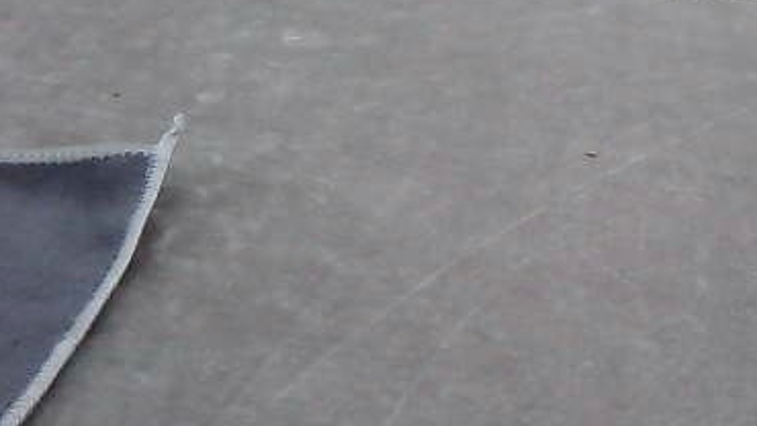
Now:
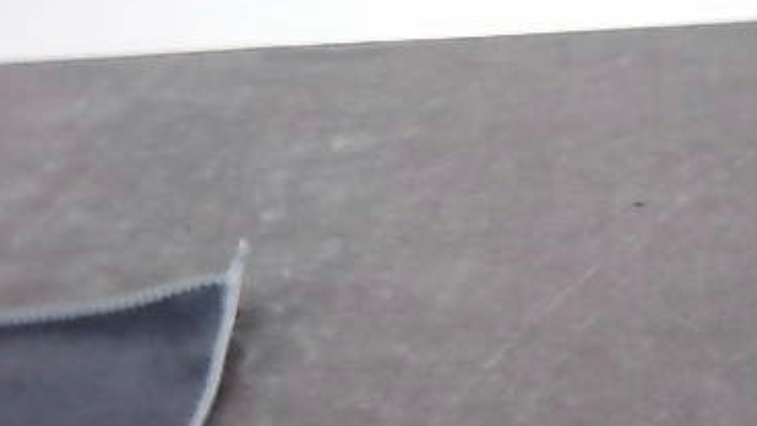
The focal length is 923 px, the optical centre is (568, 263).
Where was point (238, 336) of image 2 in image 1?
[157, 214]
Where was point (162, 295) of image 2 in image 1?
[80, 157]
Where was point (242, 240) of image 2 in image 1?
[178, 114]
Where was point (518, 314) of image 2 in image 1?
[455, 241]
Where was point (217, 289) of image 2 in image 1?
[144, 161]
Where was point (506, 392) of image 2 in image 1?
[432, 316]
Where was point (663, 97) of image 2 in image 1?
[629, 54]
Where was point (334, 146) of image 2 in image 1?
[284, 38]
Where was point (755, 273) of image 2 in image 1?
[696, 242]
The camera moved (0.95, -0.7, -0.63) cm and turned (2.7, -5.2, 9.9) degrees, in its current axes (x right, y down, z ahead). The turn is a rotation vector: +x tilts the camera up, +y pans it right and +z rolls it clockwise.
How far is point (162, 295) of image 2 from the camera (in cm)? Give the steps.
Same point in image 1: (80, 157)
Lens distortion: small
Without the rotation = (80, 157) rotated by (-2.7, 5.2, -9.9) degrees = (176, 279)
Shift in y = 279 − 295 = -16 px
Pixels from centre = 279 − 263 = 16 px
Depth = (focal length × move down − pixels from centre × move ahead) ÷ shift = (923 × (-0.7) − 16 × (-0.63)) ÷ (-16) = (-646.1 − (-10.08)) ÷ (-16) = -636.02 ÷ (-16) = 39.8 cm
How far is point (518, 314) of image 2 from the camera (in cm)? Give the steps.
Same point in image 1: (455, 241)
Lens distortion: small
Without the rotation = (455, 241) rotated by (-2.7, 5.2, -9.9) degrees = (541, 297)
Shift in x = 541 − 518 = 23 px
Pixels from centre = 541 − 568 = -27 px
Depth = (focal length × move right − pixels from centre × move ahead) ÷ shift = (923 × 0.95 − (-27) × (-0.63)) ÷ 23 = (876.85 − 17.01) ÷ 23 = 859.84 ÷ 23 = 37.4 cm
